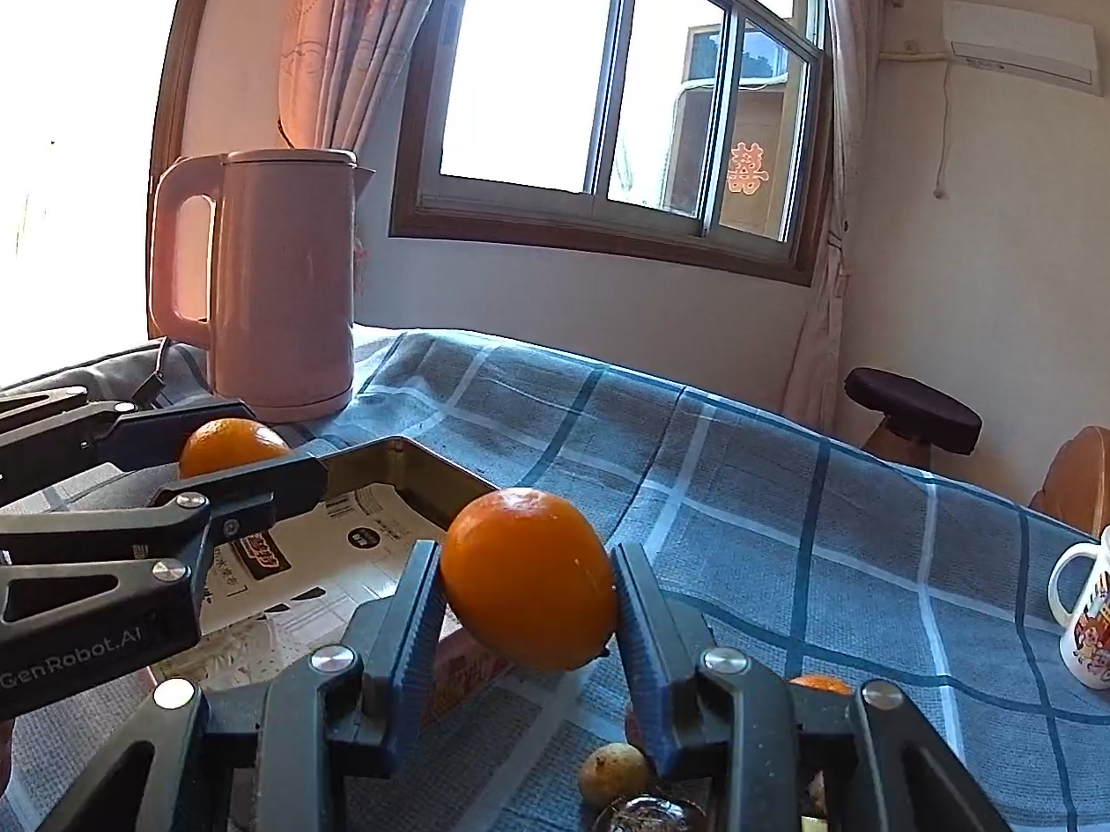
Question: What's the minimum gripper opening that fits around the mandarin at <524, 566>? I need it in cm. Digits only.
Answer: 3.5

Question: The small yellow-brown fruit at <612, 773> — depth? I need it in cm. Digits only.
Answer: 16.0

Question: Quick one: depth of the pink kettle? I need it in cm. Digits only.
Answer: 41.0

